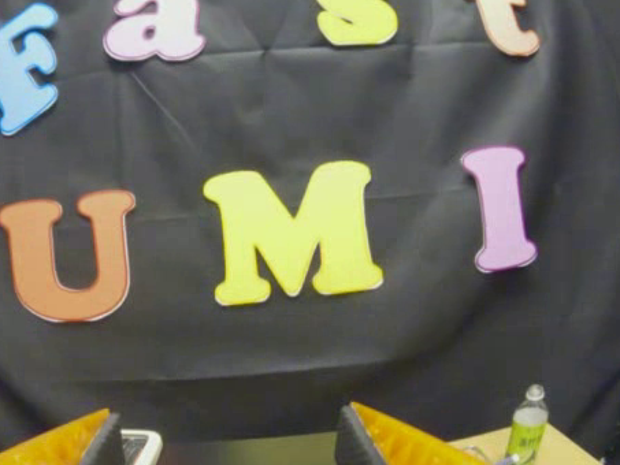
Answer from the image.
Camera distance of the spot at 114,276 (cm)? 82.4 cm
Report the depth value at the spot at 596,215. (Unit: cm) 94.1 cm
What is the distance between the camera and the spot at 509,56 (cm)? 94.1 cm
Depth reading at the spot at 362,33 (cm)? 89.7 cm
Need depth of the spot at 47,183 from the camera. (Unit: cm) 80.8 cm
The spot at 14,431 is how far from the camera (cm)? 74.8 cm
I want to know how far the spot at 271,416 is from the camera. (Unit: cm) 85.7 cm
